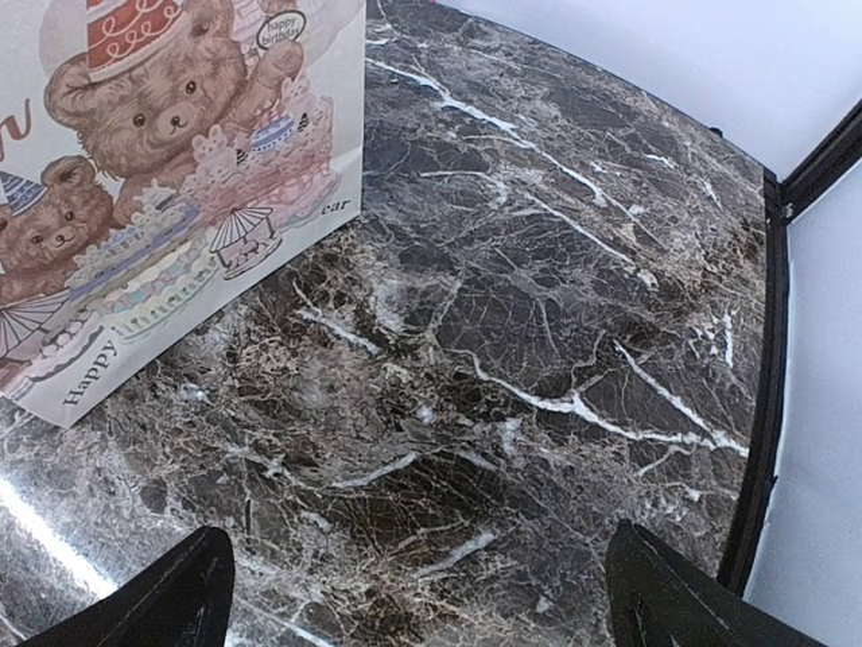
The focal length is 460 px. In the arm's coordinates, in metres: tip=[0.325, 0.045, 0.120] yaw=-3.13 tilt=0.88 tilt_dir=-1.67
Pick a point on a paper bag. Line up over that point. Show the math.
Paper bag: pixel (181, 135)
Spot straight below the gripper: (388, 541)
Offset right in the image ~ -0.077 m
Offset up in the image ~ 0.116 m
Image right, in the arm's axes = (cos(yaw), sin(yaw)) = (cos(-3.13), sin(-3.13)) = (-1.000, -0.012)
Image up, in the arm's axes = (-sin(yaw), cos(yaw)) = (0.012, -1.000)
Move = offset right * image right + offset up * image up = -0.077 * (-1.000, -0.012) + 0.116 * (0.012, -1.000) = (0.078, -0.115) m
New position = tip + move = (0.325, 0.045) + (0.078, -0.115) = (0.403, -0.070) m
Distance to move = sqrt(0.078**2 + (-0.115)**2) = 0.139 m
Already lined up (within 0.02 m)? 0.139 >= 0.02, so no
